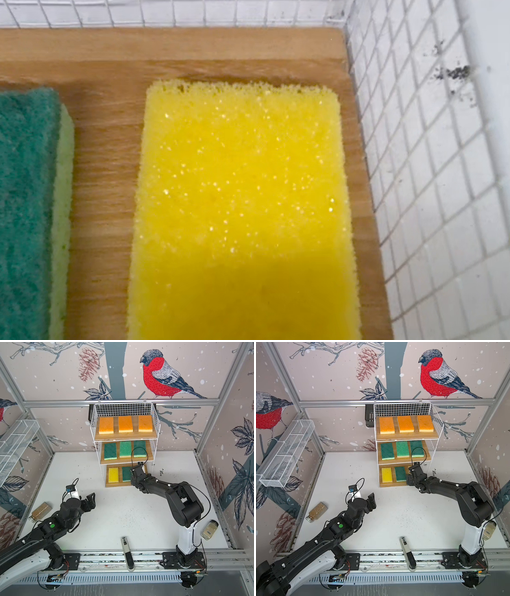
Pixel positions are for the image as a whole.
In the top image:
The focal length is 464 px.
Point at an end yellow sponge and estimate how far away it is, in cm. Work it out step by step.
Pixel: (243, 274)
Opposite edges: (129, 275), (357, 275)
Apparent size = 357 - 129 = 228 px
True size ≈ 6.9 cm
Depth = focal length · true size / apparent size = 464 · 6.9 / 228 = 14.0 cm
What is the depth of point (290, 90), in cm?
16.5
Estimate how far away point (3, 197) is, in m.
0.143
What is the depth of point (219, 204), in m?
0.148
